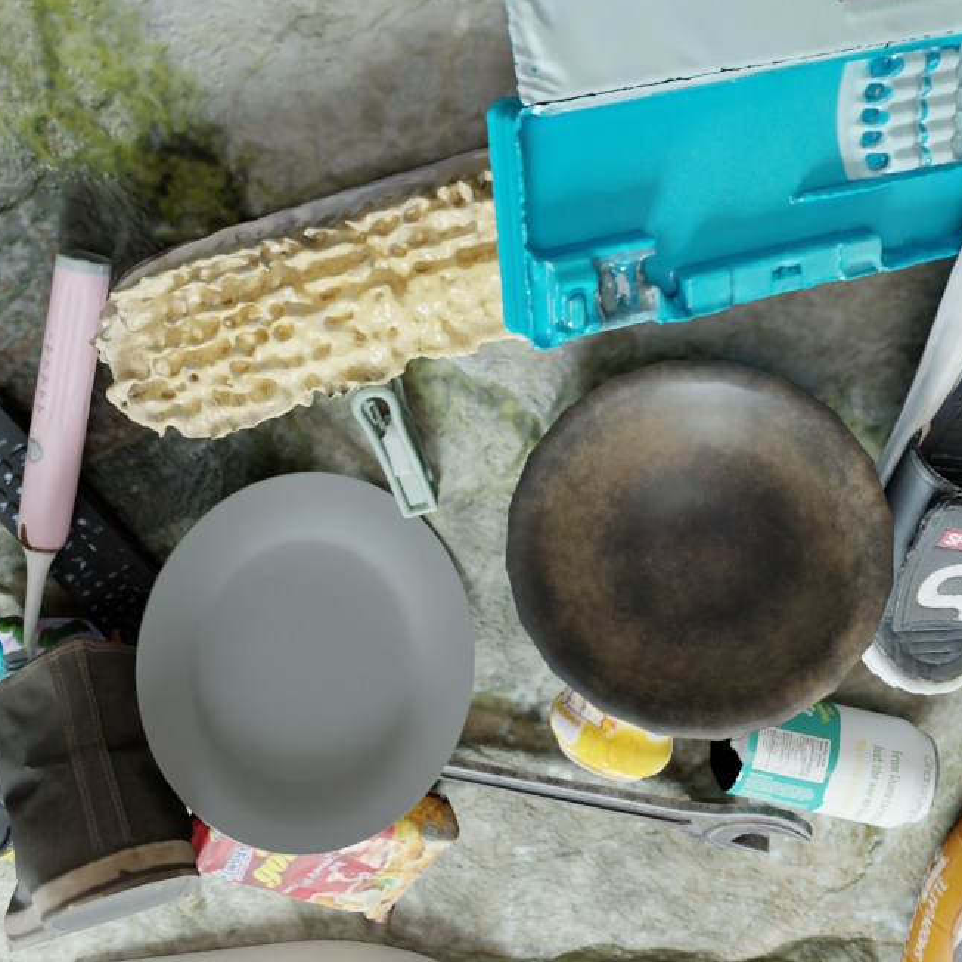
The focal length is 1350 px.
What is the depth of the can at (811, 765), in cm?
67.7
